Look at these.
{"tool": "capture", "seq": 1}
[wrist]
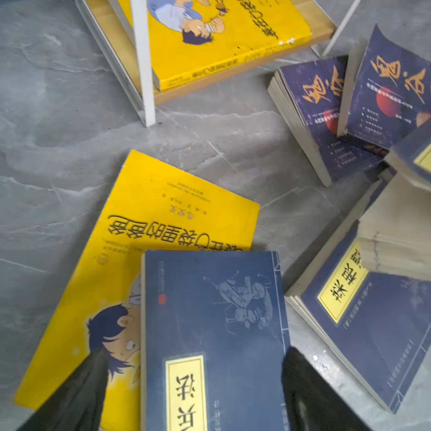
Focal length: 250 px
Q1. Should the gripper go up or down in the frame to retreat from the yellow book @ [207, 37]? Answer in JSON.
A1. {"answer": "down"}

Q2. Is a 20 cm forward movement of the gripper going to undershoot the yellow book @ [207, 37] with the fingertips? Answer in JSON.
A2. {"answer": true}

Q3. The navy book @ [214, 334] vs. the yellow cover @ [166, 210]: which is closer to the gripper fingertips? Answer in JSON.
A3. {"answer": "navy book"}

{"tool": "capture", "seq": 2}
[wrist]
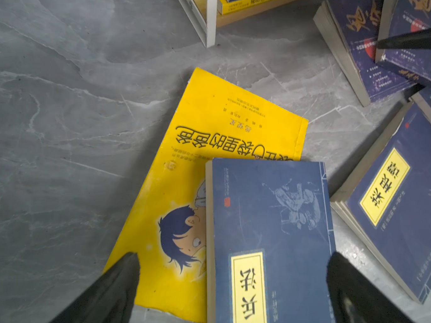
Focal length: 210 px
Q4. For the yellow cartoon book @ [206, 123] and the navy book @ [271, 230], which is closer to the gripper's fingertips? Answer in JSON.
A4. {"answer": "navy book"}

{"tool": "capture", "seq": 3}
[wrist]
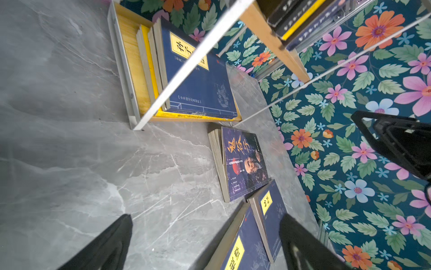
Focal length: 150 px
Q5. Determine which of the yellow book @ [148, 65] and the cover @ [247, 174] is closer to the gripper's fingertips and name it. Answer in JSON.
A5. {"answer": "yellow book"}

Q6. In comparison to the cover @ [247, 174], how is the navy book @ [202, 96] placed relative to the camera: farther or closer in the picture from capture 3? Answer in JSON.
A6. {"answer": "closer"}

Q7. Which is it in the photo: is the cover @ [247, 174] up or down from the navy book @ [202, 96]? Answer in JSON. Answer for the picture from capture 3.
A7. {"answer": "down"}

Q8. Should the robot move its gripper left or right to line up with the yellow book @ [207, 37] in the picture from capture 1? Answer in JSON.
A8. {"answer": "right"}

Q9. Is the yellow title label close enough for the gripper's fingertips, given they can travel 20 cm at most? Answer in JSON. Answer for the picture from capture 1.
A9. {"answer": true}

